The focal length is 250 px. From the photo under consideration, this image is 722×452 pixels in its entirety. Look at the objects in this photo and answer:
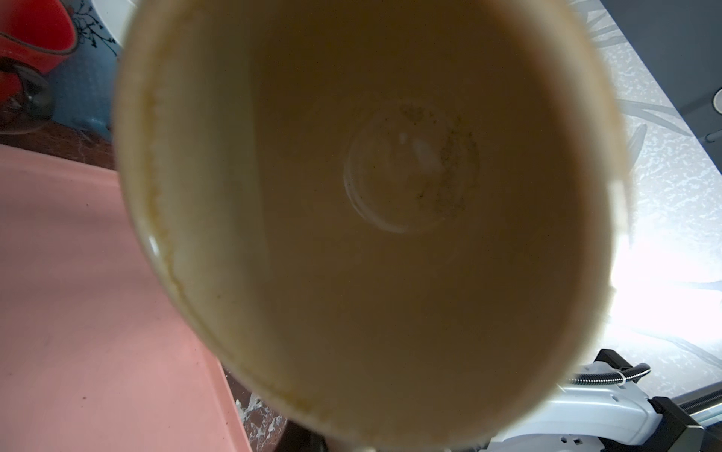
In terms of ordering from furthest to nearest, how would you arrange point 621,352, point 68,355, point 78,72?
1. point 621,352
2. point 78,72
3. point 68,355

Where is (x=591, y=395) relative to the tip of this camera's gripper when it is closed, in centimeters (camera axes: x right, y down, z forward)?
(24.4, 11.6, 17.1)

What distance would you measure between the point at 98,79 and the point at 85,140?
3.02 inches

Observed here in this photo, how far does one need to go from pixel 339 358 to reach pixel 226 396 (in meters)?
0.257

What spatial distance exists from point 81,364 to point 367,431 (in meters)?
0.230

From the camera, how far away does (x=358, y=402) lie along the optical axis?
61 mm

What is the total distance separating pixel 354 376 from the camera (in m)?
0.066

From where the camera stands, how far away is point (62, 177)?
0.691ft

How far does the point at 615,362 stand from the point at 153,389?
48.9 centimetres

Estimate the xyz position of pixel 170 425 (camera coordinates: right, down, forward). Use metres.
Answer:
(-0.154, 0.152, 0.206)

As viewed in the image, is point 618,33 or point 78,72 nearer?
point 78,72

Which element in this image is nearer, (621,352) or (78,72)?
(78,72)

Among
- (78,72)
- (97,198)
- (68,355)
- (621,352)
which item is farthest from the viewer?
(621,352)

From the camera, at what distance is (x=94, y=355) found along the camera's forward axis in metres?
0.182

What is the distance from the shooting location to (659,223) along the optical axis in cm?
59.2

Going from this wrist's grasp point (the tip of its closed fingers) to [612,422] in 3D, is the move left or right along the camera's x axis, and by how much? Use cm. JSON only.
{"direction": "right", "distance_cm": 26.5}

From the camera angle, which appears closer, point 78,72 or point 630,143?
point 78,72

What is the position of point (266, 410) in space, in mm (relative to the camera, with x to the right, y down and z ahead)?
(-113, 210, 306)

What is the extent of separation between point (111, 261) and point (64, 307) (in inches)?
1.89

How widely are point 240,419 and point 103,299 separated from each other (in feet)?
0.530

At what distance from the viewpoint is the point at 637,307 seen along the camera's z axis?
589mm

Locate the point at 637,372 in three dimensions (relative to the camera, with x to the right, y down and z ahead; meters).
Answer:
(0.331, 0.164, 0.301)

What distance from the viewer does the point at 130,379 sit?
0.195 m

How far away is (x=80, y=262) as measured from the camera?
0.198 metres

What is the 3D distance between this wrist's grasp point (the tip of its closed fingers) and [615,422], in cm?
34.8

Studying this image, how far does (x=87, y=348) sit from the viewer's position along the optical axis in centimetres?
17.9

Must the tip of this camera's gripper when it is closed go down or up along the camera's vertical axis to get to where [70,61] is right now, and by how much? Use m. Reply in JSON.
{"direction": "up", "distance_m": 0.169}
